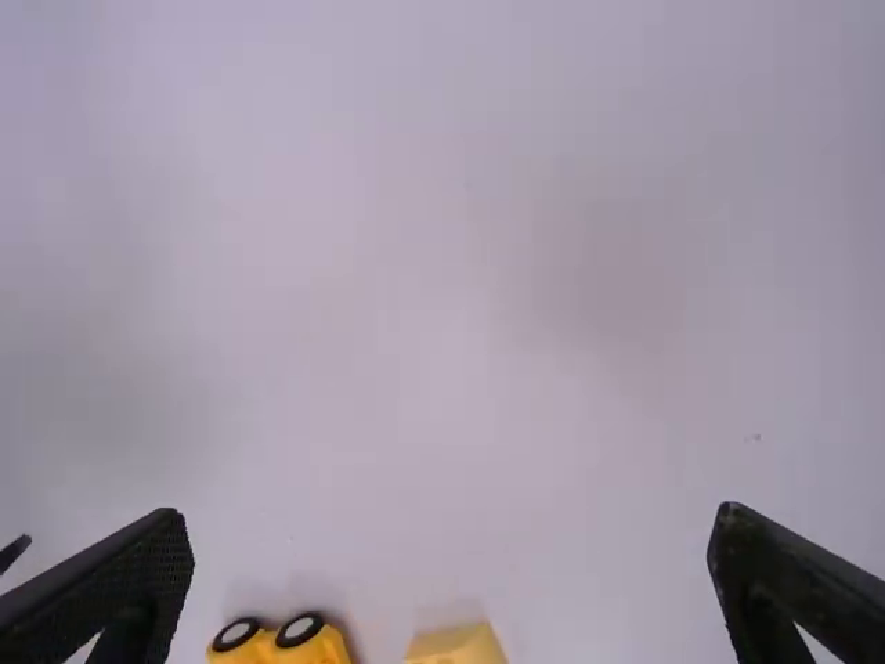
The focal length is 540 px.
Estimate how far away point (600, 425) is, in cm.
25.3
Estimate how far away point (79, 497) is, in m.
0.367
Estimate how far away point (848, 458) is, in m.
0.225
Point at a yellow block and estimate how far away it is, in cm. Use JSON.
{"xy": [457, 645], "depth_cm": 28.4}
